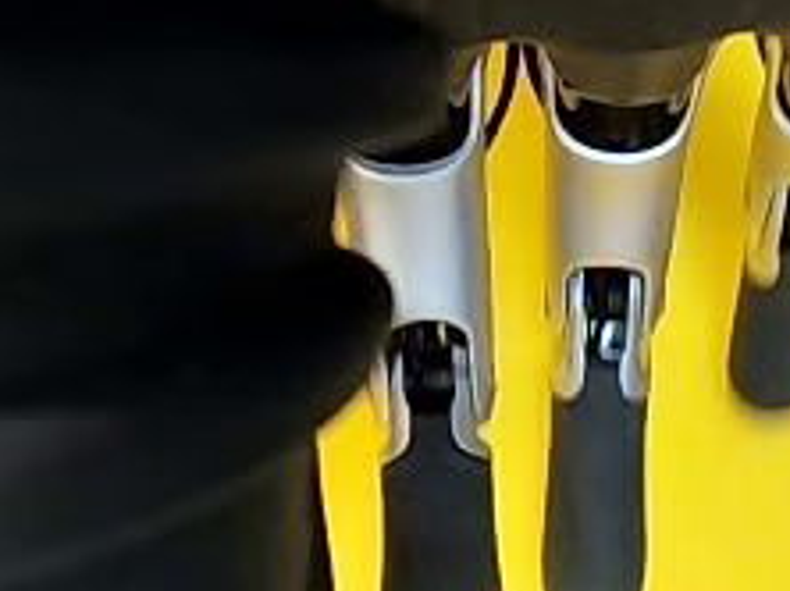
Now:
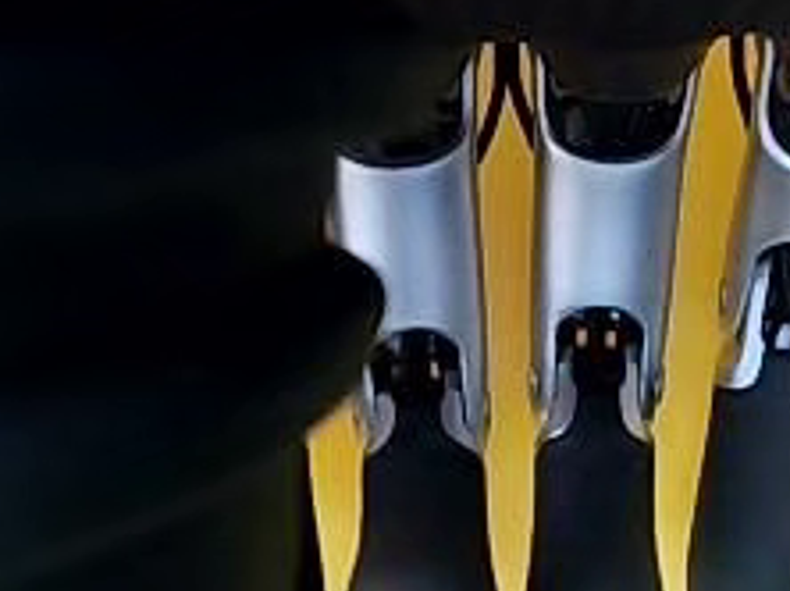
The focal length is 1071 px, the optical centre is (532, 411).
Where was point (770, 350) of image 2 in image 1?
moved
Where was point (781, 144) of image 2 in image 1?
on the gripper
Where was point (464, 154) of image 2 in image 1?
on the gripper
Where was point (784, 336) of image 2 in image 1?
moved
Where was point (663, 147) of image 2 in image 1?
on the gripper
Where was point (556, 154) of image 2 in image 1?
on the gripper
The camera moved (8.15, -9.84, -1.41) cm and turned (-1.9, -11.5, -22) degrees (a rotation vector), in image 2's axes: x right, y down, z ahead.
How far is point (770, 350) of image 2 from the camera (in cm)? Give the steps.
In image 1: it moved, so can't triangulate
Estimated depth ≈ 11.8 cm
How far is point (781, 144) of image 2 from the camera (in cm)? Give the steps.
In image 1: it moves with the camera, so can't triangulate
Estimated depth ≈ 10.7 cm
